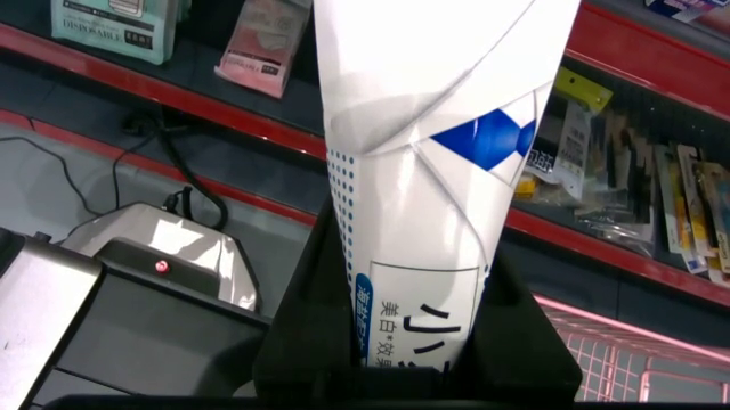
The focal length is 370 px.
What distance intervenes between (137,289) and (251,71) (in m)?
0.516

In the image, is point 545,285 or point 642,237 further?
point 545,285

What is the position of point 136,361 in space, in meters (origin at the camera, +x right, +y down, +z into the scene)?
(-0.132, 0.094, 0.229)

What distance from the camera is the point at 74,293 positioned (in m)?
0.232

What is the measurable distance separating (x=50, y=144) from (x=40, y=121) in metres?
0.108

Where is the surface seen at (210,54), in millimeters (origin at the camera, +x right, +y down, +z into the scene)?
(-268, -285, 696)

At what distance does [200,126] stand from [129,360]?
0.968m

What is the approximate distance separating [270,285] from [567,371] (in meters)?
1.112

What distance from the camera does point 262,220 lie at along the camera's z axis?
3.760 feet

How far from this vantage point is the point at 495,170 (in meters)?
0.061

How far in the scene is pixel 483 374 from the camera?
69 mm

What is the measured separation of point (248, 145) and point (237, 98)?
1.368 feet

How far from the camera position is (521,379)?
0.067 meters

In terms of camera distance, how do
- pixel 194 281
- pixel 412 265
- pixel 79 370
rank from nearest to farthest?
pixel 412 265
pixel 79 370
pixel 194 281

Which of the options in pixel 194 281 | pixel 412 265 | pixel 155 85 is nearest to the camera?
pixel 412 265

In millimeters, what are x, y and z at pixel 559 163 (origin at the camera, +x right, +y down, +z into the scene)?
(352, -74, 633)

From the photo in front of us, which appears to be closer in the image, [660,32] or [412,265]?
[412,265]

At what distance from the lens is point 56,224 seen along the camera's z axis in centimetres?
109.7

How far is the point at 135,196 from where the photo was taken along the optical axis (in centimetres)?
112.1

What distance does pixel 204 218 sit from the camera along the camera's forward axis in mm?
1120

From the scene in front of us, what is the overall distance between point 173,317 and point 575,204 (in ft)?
2.203

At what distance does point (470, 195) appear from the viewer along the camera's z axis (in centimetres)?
6.2

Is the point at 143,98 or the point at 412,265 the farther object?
the point at 143,98
